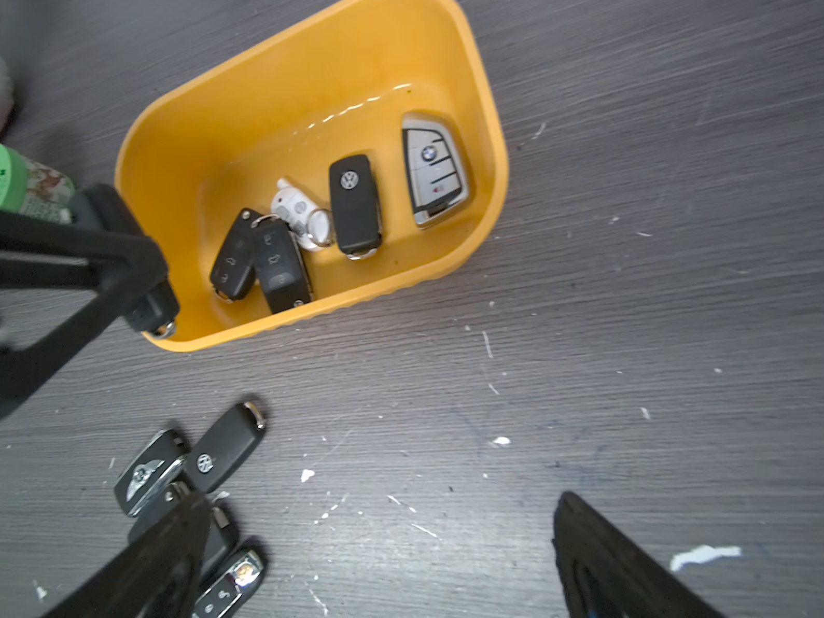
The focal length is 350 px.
Sorting by position in the frame with the highest in the image listed first, which of the black car key @ (232, 437) or the small flip key @ (280, 269) comes first?
the small flip key
Turning the image 90 degrees clockwise, in which half would the black car key @ (232, 437) land, bottom or top?
top
